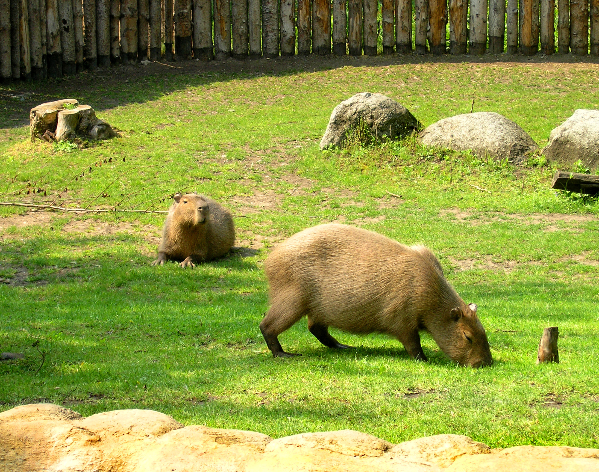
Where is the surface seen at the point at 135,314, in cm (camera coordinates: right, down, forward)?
(-177, 85, 1430)

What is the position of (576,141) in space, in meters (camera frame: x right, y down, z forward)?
(5.26, -1.80, 25.20)

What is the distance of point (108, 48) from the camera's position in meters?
37.2

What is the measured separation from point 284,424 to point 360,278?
331 centimetres

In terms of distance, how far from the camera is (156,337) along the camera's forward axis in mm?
12812

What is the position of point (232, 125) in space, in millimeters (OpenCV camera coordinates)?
(-1607, -2648, 31891)

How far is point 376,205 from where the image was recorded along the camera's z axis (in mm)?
24062

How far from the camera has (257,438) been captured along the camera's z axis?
579cm

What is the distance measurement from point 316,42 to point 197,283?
22.7 metres

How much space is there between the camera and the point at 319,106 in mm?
33781

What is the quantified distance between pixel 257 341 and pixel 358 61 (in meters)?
26.6

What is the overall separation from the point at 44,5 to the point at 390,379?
26026 mm

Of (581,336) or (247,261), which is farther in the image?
(247,261)

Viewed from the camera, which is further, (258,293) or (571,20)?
(571,20)

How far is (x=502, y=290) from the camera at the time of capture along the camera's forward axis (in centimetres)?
1641

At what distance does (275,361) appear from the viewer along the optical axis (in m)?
11.2

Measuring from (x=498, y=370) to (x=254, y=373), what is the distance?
193cm

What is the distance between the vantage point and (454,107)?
106ft

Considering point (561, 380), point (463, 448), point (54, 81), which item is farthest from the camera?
point (54, 81)

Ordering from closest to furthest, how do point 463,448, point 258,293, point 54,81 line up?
point 463,448, point 258,293, point 54,81

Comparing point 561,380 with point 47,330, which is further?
point 47,330

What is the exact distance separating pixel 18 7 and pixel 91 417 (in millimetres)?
27438

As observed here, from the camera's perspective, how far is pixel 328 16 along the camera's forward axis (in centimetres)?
3825
